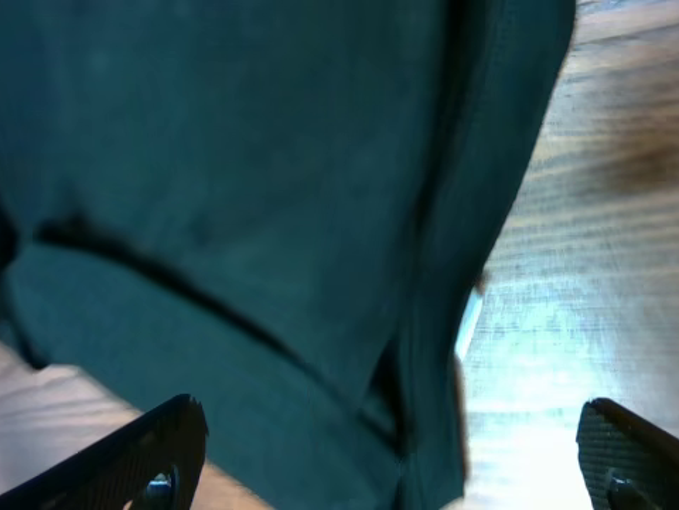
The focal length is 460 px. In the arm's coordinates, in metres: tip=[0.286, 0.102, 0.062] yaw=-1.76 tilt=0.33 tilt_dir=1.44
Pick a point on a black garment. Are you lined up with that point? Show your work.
Black garment: at (235, 163)
Going straight down, the gripper lands at: (460, 271)
Gap right in the image ~ -0.083 m
Gap up in the image ~ 0.031 m
Image right, in the arm's axes = (cos(yaw), sin(yaw)) = (cos(-1.76), sin(-1.76)) = (-0.188, -0.982)
Image up, in the arm's axes = (-sin(yaw), cos(yaw)) = (0.982, -0.188)
Move = gap right * image right + gap up * image up = -0.083 * (-0.188, -0.982) + 0.031 * (0.982, -0.188) = (0.046, 0.076) m
Goal = tip + move = (0.286, 0.102) + (0.046, 0.076) = (0.332, 0.178) m
Length of the move = sqrt(0.046**2 + 0.076**2) = 0.089 m
Lined up (within 0.02 m)? 0.089 >= 0.02, so no
